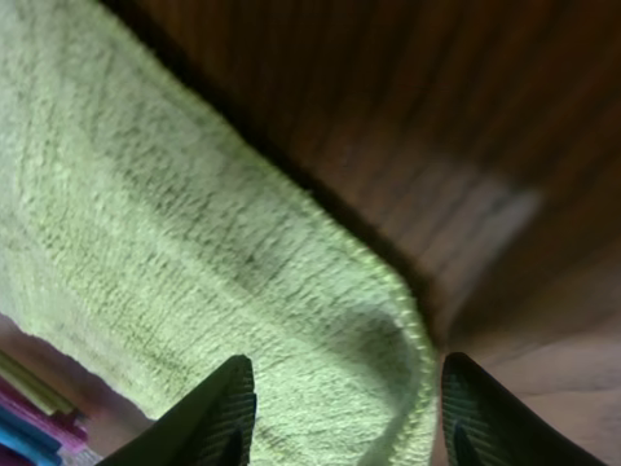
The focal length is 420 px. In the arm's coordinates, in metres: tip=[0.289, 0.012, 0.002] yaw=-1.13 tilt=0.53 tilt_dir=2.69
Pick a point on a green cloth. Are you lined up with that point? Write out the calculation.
Green cloth: at (155, 254)
Spot straight below the gripper: (363, 342)
Error right in the picture ≈ -0.065 m
Error up in the picture ≈ 0.003 m
Picture right, in the arm's axes = (cos(yaw), sin(yaw)) = (cos(-1.13), sin(-1.13)) = (0.427, -0.904)
Picture up, in the arm's axes = (-sin(yaw), cos(yaw)) = (0.904, 0.427)
Move = error right × picture right + error up × picture up = -0.065 × (0.427, -0.904) + 0.003 × (0.904, 0.427) = (-0.025, 0.060) m
Target = tip + move = (0.289, 0.012) + (-0.025, 0.060) = (0.264, 0.072) m
Distance to move = √((-0.025)² + 0.060²) = 0.065 m
Lined up (within 0.02 m)? 0.065 ≥ 0.02, so no
